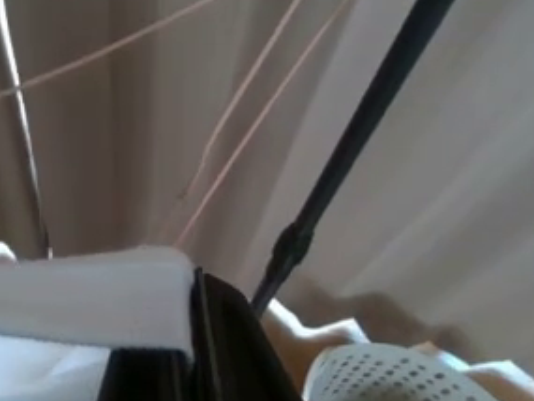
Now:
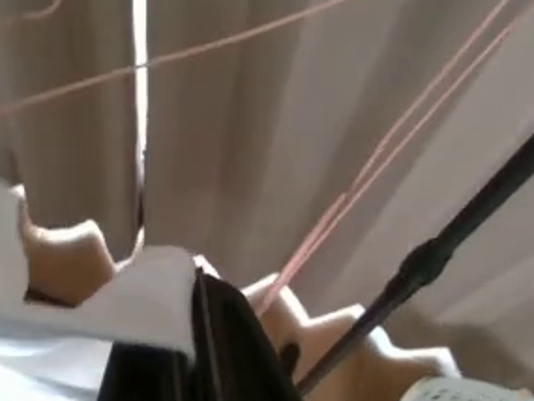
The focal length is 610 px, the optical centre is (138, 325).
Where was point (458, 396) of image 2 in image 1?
[364, 360]
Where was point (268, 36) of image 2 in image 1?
[131, 48]
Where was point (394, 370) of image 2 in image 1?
[307, 345]
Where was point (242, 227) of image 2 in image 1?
[143, 229]
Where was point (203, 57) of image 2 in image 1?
[75, 73]
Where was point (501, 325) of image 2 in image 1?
[394, 289]
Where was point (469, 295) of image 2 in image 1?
[365, 267]
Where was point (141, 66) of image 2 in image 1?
[17, 88]
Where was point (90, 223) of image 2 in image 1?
[0, 245]
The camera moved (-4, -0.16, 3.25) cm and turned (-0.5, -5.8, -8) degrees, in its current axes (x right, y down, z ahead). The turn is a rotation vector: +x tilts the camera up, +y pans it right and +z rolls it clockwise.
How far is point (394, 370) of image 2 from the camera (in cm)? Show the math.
Match in image 1: (307, 345)
Lens distortion: small
Corrected for the turn = (307, 345) rotated by (0.5, 5.8, 8) degrees = (371, 369)
Shift in x = 371 - 394 = -23 px
Pixels from centre = 371 - 138 = 233 px
Depth = (focal length * move right - pixels from centre * move ahead) / shift = (610 * (-4) - 233 * 3.25) / (-23) = (-2440 - 757.25) / (-23) = -3197.25 / (-23) = 139.0 cm
